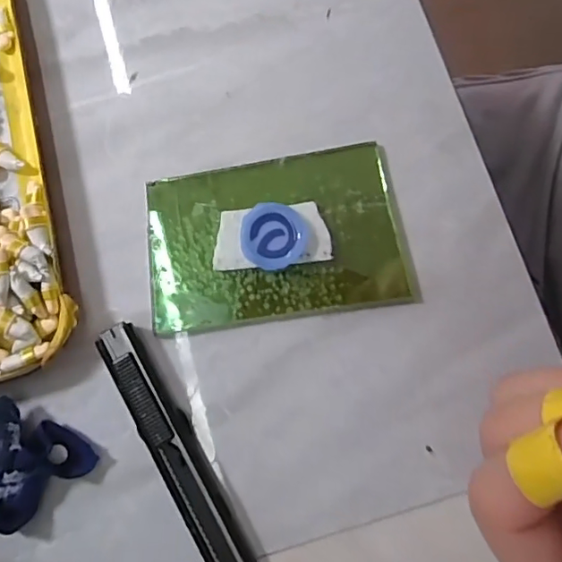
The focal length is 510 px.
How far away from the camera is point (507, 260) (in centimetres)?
22.0

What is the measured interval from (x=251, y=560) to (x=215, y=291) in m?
0.100

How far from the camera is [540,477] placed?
0.129 metres

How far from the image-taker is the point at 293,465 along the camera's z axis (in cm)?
20.5

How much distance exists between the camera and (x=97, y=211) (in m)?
0.210

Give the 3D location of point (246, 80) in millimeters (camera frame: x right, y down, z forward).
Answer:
(-16, -92, 224)

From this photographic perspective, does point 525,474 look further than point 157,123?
No

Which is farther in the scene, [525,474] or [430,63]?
[430,63]

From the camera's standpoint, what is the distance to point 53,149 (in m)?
0.215

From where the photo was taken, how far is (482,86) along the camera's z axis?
0.403 metres

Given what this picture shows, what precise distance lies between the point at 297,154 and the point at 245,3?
8.0 centimetres

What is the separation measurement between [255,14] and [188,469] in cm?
19.8

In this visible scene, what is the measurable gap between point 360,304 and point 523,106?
0.272 metres

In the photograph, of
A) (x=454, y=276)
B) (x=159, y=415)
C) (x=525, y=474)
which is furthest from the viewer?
(x=454, y=276)

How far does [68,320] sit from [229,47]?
0.456 feet

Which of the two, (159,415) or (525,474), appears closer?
(525,474)

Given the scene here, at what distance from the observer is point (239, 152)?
0.217m

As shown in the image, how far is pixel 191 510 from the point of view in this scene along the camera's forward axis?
0.645ft

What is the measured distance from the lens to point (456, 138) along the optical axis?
8.80 inches

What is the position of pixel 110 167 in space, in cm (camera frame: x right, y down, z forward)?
(-7.4, -4.9, 21.3)

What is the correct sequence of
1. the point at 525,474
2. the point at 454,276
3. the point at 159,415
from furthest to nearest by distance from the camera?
1. the point at 454,276
2. the point at 159,415
3. the point at 525,474

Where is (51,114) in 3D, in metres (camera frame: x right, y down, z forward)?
(-0.103, -0.075, 0.217)

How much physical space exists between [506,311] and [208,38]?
17.7cm
